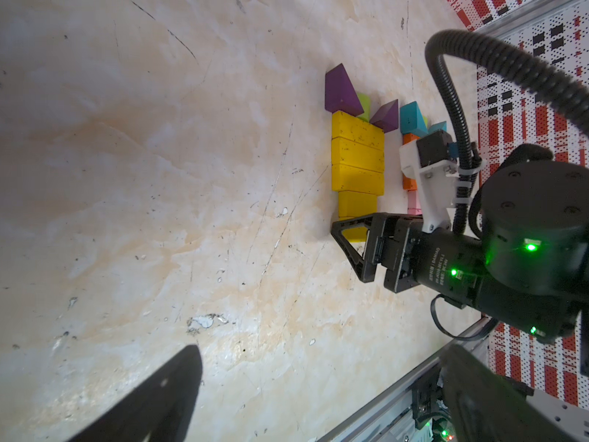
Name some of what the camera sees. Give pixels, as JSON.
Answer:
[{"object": "pink block", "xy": [414, 202]}, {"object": "lime-green cylinder", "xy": [364, 107]}]

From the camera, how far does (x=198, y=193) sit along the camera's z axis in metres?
0.213

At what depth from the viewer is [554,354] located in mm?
519

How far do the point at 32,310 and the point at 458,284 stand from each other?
11.39 inches

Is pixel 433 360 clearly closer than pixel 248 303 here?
No

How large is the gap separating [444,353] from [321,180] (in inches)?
8.81

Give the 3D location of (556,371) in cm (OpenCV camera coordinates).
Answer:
(61.1, 32.9, 51.6)

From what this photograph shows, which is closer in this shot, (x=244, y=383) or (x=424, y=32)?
(x=244, y=383)

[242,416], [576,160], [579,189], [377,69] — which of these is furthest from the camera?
[576,160]

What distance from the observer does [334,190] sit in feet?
0.978

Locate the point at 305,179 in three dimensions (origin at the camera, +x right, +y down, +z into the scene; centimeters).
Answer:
(1.4, -4.3, 27.7)

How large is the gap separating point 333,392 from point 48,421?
0.808ft

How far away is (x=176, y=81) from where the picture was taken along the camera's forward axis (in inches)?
8.08

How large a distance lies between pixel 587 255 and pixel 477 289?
7.9 centimetres

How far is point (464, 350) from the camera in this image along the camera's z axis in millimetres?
82

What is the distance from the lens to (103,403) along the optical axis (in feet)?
0.586

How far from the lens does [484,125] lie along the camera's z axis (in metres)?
0.637

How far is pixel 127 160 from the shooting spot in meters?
0.187
